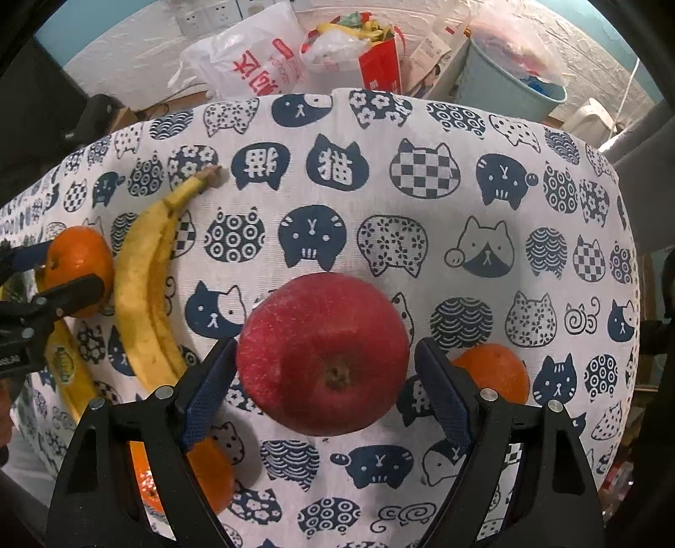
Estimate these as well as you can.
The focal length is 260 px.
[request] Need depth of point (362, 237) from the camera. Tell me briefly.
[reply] The depth is 0.14 m.
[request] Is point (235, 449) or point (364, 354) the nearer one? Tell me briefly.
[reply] Point (364, 354), it seems.
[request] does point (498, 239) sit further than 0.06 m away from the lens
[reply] yes
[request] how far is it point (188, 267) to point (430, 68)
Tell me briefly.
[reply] roughly 0.60 m
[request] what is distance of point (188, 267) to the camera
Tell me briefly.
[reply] The camera is 0.15 m from point (188, 267).
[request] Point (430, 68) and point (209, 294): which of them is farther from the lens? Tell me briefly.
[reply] Point (430, 68) is deeper.
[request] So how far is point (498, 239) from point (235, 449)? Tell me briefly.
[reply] I get 0.21 m.
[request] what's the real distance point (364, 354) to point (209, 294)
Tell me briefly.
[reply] Just about 0.11 m.
